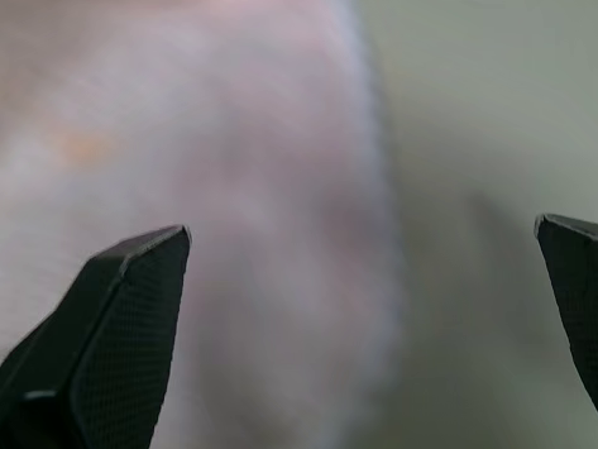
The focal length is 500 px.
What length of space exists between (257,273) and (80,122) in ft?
0.22

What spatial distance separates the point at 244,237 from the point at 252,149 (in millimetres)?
27

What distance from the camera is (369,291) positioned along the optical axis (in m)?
0.12

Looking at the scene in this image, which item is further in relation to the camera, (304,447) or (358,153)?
(358,153)

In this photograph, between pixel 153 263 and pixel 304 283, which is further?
pixel 304 283

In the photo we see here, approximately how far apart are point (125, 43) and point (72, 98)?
26mm

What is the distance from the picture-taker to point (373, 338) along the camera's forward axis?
0.11m

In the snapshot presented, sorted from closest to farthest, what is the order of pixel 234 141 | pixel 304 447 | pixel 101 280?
pixel 101 280 < pixel 304 447 < pixel 234 141

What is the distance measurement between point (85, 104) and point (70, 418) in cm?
10.3

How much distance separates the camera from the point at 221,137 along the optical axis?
0.14m

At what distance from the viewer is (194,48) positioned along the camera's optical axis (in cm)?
15.3

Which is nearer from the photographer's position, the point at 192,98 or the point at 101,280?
the point at 101,280

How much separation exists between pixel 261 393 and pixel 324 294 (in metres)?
0.03

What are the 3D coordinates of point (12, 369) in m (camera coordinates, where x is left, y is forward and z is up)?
(0.034, 0.060, -0.017)

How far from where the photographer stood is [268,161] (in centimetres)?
13.4

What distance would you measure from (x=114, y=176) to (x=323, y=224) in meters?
0.05

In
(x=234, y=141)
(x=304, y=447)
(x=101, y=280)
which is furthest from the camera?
(x=234, y=141)

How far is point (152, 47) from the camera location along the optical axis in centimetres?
15.2

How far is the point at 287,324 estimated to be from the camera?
0.367 feet

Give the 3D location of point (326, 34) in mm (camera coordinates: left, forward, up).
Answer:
(-9, 159, 61)

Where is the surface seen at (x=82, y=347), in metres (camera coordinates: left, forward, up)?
(0.026, 0.062, -0.015)

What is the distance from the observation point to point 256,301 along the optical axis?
114mm

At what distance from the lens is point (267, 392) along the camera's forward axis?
0.10 m
